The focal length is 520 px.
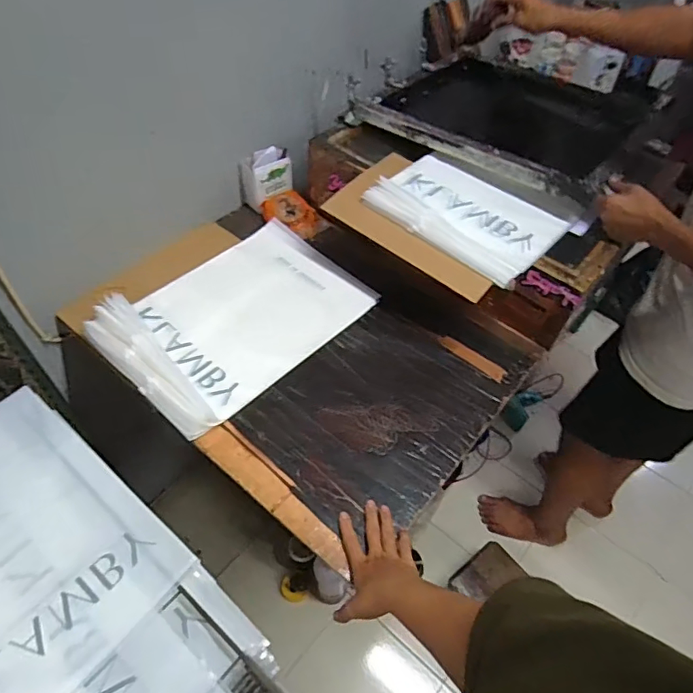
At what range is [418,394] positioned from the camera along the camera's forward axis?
2.800 feet

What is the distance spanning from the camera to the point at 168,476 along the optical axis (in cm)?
138.9

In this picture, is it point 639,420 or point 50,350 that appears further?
point 639,420

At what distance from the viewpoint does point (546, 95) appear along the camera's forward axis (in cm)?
118.7

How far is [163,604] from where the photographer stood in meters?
0.617

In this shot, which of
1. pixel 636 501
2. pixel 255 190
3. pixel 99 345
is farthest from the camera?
pixel 636 501

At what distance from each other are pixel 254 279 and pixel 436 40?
86.3 centimetres

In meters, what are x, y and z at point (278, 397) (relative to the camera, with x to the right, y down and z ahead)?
(-0.109, 0.083, 0.841)

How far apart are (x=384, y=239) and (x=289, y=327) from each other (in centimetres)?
23.0

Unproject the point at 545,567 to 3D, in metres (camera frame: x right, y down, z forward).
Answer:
(0.571, 0.634, 1.481)

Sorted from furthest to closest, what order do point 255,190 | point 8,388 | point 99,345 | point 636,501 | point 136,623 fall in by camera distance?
point 636,501, point 255,190, point 99,345, point 8,388, point 136,623

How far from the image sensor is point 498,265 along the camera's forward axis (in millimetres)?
833

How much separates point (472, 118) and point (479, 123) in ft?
0.079

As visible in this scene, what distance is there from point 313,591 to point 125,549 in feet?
2.717

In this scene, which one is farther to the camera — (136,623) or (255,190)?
(255,190)

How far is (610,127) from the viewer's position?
3.673 feet

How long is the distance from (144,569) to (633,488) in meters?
1.442

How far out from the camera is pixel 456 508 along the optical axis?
59.82 inches

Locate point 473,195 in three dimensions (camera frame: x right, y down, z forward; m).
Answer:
(0.236, -0.280, 0.959)

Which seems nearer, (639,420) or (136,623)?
(136,623)

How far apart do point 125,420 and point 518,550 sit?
3.763ft

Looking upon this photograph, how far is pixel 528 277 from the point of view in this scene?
874 millimetres

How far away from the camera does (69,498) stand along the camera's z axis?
0.672m
